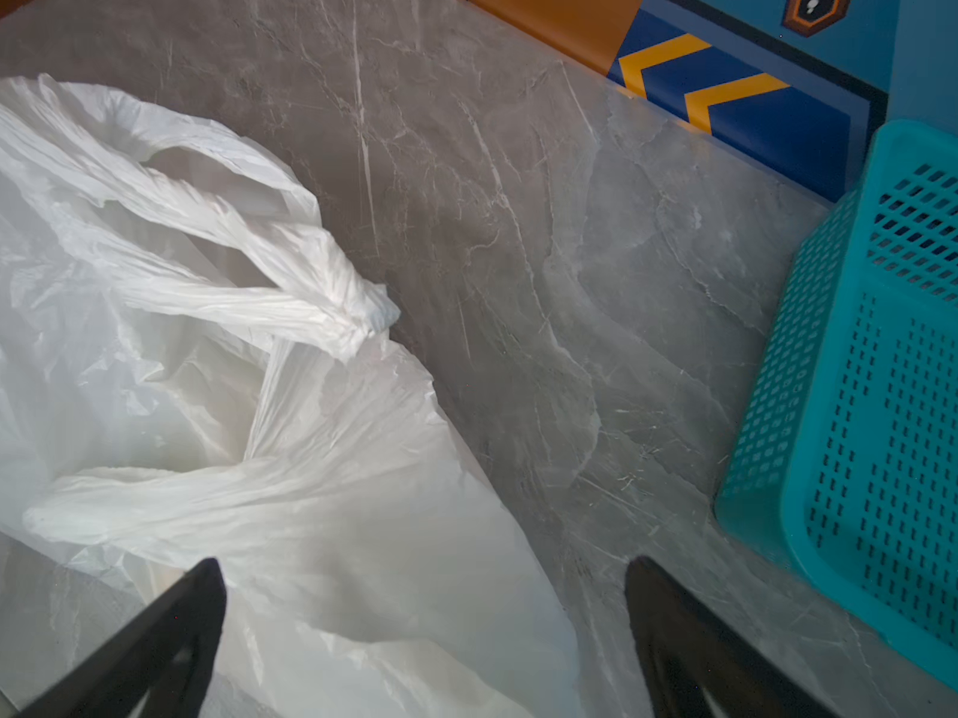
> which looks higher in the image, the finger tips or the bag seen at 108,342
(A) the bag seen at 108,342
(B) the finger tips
A
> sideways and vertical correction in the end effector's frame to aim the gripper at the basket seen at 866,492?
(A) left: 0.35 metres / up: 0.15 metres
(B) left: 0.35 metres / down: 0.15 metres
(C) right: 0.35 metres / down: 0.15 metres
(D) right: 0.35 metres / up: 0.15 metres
C
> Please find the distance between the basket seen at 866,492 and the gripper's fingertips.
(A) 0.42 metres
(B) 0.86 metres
A
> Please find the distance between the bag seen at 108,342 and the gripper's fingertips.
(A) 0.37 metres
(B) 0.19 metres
B
